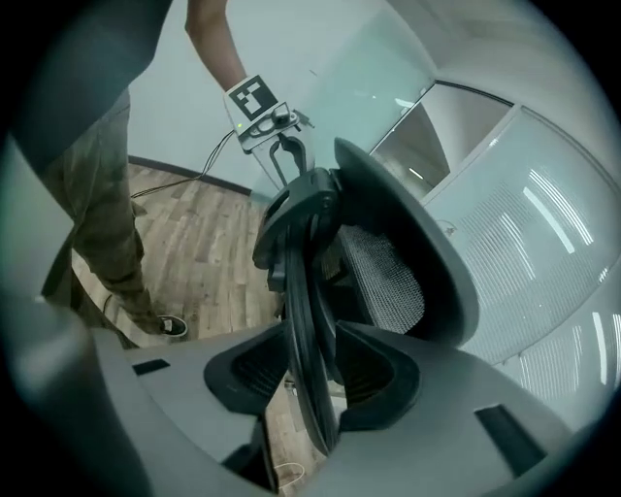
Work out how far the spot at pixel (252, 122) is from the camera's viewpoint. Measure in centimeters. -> 16.9 centimeters
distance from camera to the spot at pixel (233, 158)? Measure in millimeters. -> 1221 millimeters
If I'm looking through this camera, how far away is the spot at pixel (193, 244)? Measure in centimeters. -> 91.4 centimeters
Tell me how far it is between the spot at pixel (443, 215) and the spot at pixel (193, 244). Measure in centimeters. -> 174.5 centimeters
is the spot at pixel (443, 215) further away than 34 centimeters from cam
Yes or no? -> Yes
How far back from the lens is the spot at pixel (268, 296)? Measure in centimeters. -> 103.5 centimeters
